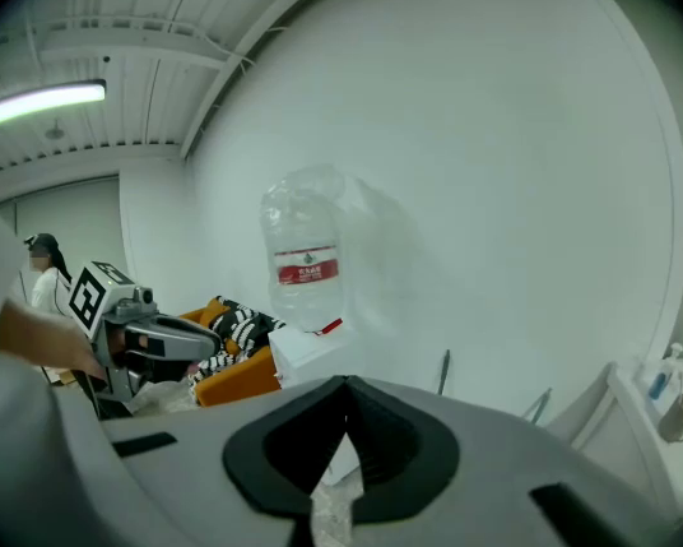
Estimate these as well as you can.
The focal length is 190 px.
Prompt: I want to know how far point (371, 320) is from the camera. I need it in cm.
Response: 83.0 centimetres.

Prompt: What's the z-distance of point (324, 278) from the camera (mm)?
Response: 599 millimetres.

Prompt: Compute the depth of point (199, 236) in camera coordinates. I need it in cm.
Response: 249.9 centimetres.

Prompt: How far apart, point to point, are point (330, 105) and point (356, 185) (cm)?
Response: 41.8 centimetres.

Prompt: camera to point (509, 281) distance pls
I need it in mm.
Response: 469 millimetres.

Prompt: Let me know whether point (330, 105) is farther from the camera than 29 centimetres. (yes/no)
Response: Yes.

